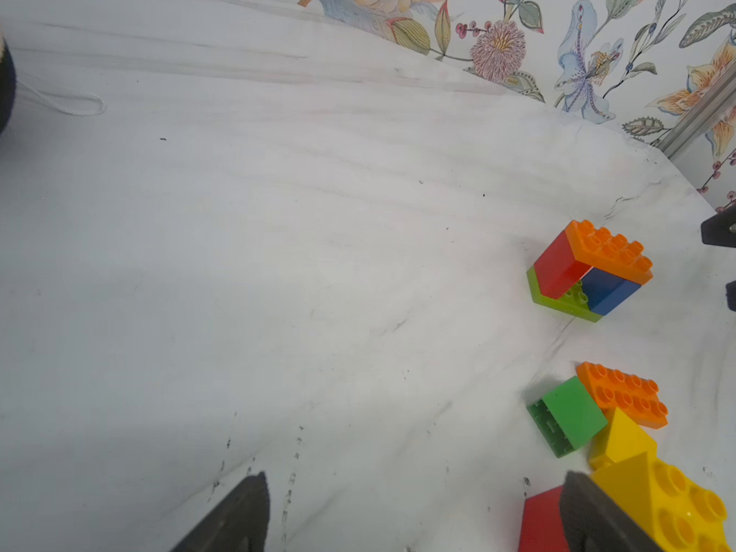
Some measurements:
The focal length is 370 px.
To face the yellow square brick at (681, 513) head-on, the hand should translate 3.3 inches right and 0.9 inches down.
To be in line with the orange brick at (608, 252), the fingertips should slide 5.1 inches right.
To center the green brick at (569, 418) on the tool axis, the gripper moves 3.4 inches right and 2.7 inches down.
